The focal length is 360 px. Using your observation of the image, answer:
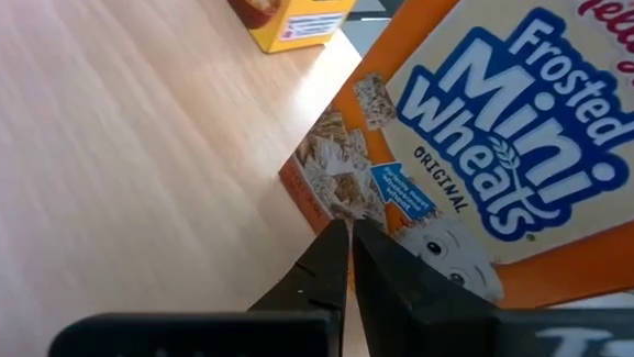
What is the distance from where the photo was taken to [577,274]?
2.87 inches

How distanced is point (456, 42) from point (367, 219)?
0.06 meters

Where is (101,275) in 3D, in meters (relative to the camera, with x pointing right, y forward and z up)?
(-0.058, 0.096, -0.026)

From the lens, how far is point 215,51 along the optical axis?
0.15 metres

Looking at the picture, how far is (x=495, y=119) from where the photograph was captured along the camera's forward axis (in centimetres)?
7.7

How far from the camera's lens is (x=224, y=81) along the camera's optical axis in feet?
0.48

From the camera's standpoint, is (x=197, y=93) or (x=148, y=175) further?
(x=197, y=93)

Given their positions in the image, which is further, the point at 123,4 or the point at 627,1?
the point at 123,4

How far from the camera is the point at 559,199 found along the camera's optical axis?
2.81 inches

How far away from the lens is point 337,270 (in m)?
0.07

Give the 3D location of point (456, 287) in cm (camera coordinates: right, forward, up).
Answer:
(2.6, 6.6, -2.0)

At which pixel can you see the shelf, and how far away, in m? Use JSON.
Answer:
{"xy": [103, 147], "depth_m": 0.112}

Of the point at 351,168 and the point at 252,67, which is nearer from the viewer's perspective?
the point at 351,168

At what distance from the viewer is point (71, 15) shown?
0.425 feet

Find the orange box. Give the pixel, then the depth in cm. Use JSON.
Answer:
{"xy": [500, 157], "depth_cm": 7.8}

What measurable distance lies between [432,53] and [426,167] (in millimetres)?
28

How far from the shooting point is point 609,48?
60 millimetres

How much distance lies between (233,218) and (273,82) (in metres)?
0.07
